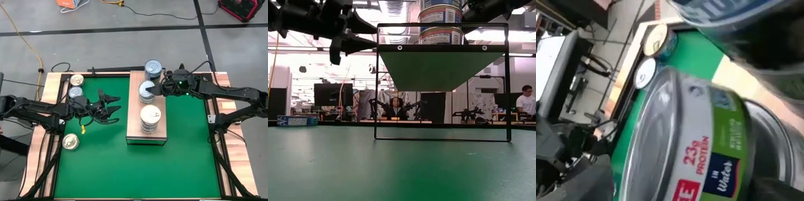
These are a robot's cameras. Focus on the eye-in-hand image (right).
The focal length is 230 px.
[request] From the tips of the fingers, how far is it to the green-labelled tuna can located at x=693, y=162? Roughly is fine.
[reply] 0.03 metres away.
